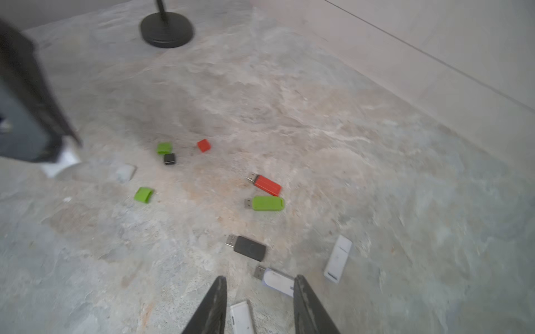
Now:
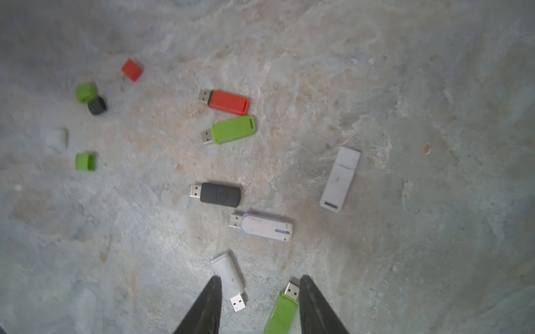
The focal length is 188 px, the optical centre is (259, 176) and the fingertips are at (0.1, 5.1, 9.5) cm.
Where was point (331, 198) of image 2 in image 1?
[333, 271]
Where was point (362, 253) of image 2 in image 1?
[354, 324]
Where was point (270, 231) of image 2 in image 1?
[286, 288]
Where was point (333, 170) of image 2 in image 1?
[334, 249]
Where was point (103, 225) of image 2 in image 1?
[137, 252]
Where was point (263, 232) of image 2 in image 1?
[280, 287]
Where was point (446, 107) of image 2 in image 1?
[401, 227]
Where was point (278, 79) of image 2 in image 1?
[301, 180]
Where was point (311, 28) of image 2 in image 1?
[323, 159]
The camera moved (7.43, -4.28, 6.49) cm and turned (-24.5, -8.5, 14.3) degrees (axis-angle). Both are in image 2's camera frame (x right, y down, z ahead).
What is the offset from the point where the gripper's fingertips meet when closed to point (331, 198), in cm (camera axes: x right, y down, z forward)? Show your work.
In image 1: (333, 271)
Lens distortion: small
Without the rotation = (333, 271) rotated by (24.5, 8.5, -14.3) degrees = (370, 164)
Parallax in x = 370 - 331 = 39 px
Pixels from centre = 370 - 259 = 111 px
Depth = (focal length * move right - pixels from centre * move ahead) / parallax = (188 * 7.43 - 111 * 6.49) / 39 = (1396.84 - 720.39) / 39 = 676.45 / 39 = 17.3 cm
Right of the camera = (x - centre x) * depth / focal length = (331 - 259) * 17.3 / 188 = 6.6 cm
Down from the camera = (y - centre y) * depth / focal length = (198 - 176) * 17.3 / 188 = 2.0 cm
From the fingertips = (right, down, depth) - fingertips = (6.6, 2.0, 17.3) - (0.1, 5.1, 9.5) = (6.5, -3.1, 7.8) cm
Would closing now pinch that exact spot? no
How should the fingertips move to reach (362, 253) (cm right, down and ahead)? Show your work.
In image 1: (354, 324)
Lens distortion: small, but non-square pixels can throw off triangulation
Estimated depth ≈ 17.8 cm
Right of the camera ≈ 9.8 cm
Down from the camera ≈ 6.8 cm
From the fingertips = (right, down, depth) - fingertips = (9.8, 6.8, 17.8) - (0.1, 5.1, 9.5) = (9.7, 1.7, 8.3) cm
Would closing now pinch that exact spot? no
